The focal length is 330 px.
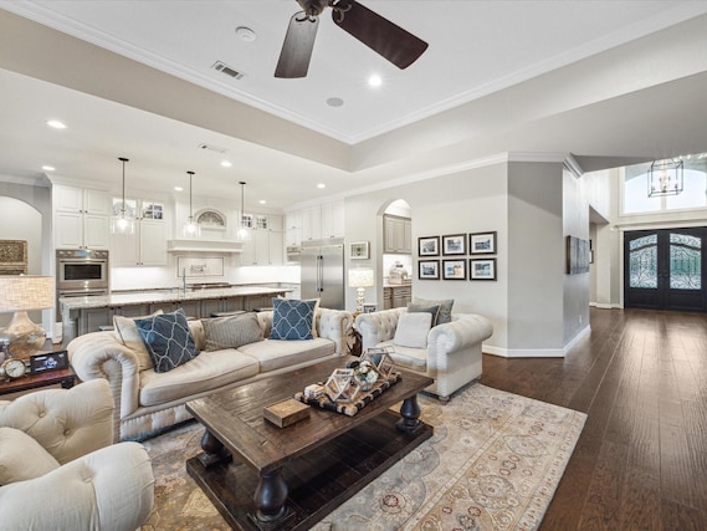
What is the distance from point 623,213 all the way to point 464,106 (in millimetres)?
8108

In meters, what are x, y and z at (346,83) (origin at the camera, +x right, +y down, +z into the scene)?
(-0.07, -1.87, 3.37)

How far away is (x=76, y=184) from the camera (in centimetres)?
571

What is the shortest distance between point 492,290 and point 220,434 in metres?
3.97

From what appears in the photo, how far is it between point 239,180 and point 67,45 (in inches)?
121

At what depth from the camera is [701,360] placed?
4.16 m

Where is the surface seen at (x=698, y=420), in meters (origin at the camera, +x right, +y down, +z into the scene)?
(2.85, 1.28, 2.61)

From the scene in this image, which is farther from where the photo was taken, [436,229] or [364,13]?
[436,229]

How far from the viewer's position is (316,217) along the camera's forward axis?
24.4 ft

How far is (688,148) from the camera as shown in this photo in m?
3.96

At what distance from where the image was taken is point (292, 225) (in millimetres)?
8166

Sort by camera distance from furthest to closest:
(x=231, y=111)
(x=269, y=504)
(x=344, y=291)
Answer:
(x=344, y=291)
(x=231, y=111)
(x=269, y=504)

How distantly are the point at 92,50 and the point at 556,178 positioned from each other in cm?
519

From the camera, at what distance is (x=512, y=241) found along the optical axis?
4.45 meters

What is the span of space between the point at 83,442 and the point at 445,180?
4.91 metres

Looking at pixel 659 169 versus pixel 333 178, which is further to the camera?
pixel 659 169

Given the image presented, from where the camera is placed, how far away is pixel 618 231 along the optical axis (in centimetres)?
901

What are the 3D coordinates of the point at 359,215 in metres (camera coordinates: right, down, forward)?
(0.13, -0.96, 6.34)

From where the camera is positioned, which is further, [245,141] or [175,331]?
[245,141]

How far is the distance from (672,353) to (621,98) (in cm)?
390

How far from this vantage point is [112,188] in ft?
20.3

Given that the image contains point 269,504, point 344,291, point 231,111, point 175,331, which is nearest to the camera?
point 269,504

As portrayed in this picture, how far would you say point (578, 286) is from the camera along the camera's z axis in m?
5.31
